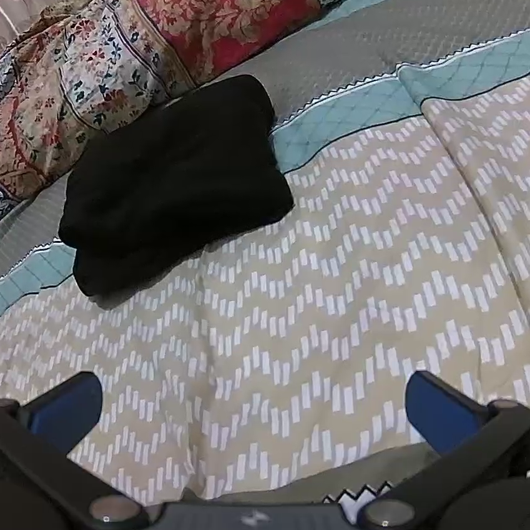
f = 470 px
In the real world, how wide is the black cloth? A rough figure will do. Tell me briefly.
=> I'd estimate 0.19 m.
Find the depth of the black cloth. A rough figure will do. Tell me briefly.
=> Depth: 0.36 m.
